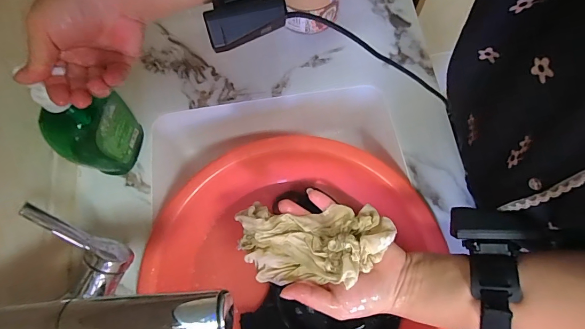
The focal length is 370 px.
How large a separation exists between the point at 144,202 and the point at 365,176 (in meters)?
0.285

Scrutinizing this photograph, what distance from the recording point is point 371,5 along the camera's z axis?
55.6 cm

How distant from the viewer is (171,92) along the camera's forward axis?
0.520 meters

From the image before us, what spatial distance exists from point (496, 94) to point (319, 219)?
20.4 cm

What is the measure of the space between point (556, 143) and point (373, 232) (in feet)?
0.553

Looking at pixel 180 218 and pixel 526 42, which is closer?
pixel 526 42

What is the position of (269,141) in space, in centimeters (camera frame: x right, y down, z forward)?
(-3.0, -3.0, 47.9)

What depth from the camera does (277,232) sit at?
373 millimetres

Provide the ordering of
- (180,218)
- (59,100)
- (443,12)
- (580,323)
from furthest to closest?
(443,12)
(180,218)
(59,100)
(580,323)

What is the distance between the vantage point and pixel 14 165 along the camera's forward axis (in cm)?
38.4

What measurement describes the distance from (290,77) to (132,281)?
33.0 cm

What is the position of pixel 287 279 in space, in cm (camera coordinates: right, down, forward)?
(-0.5, 11.6, 37.2)

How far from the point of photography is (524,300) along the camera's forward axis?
288 millimetres

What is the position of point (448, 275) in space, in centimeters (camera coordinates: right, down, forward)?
(13.6, 9.7, 32.1)

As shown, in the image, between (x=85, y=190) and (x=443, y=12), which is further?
(x=443, y=12)

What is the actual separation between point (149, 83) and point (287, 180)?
24.0 cm

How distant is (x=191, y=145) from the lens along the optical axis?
579mm

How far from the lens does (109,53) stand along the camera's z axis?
337 mm

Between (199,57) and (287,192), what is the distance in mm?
237

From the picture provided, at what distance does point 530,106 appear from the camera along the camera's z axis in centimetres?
28.4

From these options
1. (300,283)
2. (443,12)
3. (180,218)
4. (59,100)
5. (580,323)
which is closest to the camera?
(580,323)

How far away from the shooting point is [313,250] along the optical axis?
36.9 centimetres

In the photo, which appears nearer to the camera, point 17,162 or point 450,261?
point 450,261
